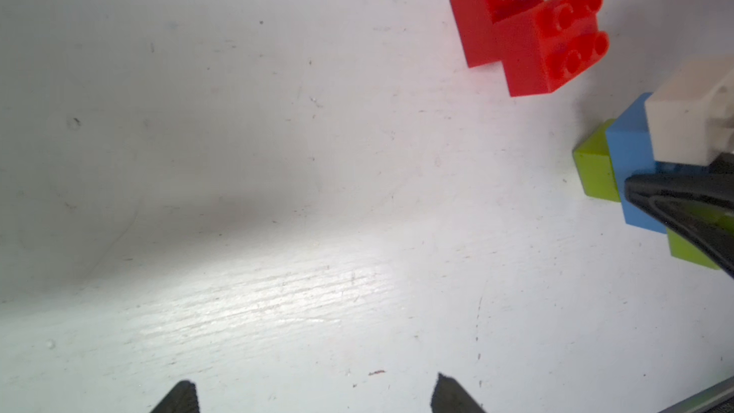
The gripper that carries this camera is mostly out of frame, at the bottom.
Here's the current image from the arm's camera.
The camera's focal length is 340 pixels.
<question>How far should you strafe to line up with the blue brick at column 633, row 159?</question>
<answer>Roughly 6.2 in right for the blue brick at column 633, row 159.</answer>
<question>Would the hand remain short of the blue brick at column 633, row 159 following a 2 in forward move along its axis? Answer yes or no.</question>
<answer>yes</answer>
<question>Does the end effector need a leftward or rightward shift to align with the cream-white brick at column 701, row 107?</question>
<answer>Right!</answer>
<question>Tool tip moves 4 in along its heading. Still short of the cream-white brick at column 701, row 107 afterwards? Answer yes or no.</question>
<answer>no</answer>
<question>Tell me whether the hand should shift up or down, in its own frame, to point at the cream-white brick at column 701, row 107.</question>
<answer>For pointing at the cream-white brick at column 701, row 107, the required vertical shift in the end effector's frame is up.</answer>
